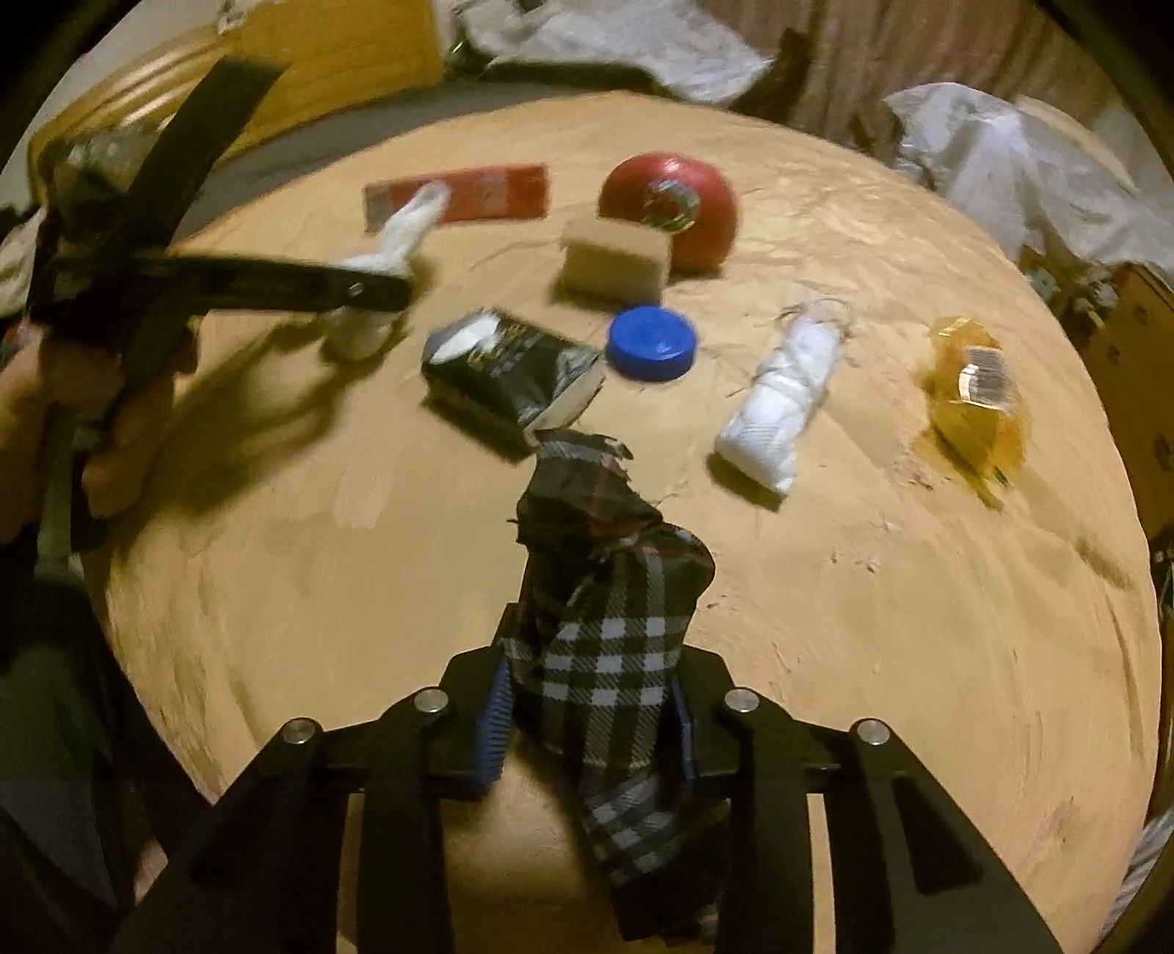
The round blue lid has a width of 3.7 centimetres.
The direct distance between the yellow sponge block at (613, 260) and the round blue lid at (650, 343) works out to 4.5 centimetres.
